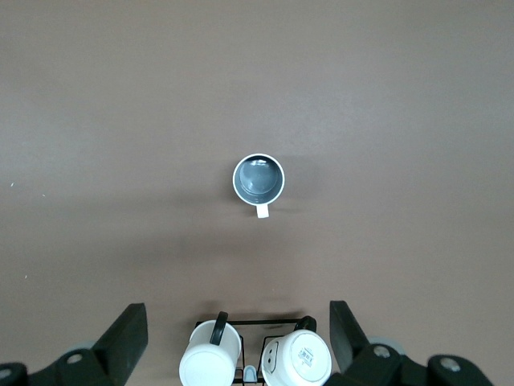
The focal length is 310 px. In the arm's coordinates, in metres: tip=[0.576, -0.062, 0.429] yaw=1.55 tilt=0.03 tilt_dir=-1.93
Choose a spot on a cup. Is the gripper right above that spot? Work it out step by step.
Cup: pixel (210, 359)
Going straight down, the gripper lands at: (257, 205)
Gap right in the picture ≈ -0.072 m
Gap up in the picture ≈ -0.222 m
Picture right, in the arm's axes = (cos(yaw), sin(yaw)) = (cos(1.55), sin(1.55)) = (0.021, 1.000)
Picture up, in the arm's axes = (-sin(yaw), cos(yaw)) = (-1.000, 0.021)
Move = gap right × picture right + gap up × picture up = -0.072 × (0.021, 1.000) + (-0.222) × (-1.000, 0.021) = (0.220, -0.077) m
New position = tip + move = (0.576, -0.062) + (0.220, -0.077) = (0.796, -0.139) m
Length of the move = √(0.220² + (-0.077)²) = 0.233 m
Lined up (within 0.02 m)? 0.233 ≥ 0.02, so no
